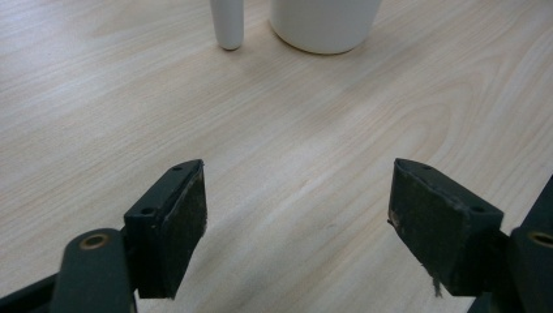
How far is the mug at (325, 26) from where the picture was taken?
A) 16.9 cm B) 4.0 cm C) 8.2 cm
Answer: A) 16.9 cm
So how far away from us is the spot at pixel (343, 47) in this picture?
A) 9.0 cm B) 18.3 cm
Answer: B) 18.3 cm
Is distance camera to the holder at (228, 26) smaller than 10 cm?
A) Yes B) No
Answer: B) No
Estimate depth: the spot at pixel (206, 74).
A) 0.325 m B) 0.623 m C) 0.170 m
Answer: C) 0.170 m
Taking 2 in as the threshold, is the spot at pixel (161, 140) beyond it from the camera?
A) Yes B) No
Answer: A) Yes
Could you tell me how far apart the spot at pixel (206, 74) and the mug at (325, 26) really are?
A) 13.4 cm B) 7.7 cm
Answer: B) 7.7 cm
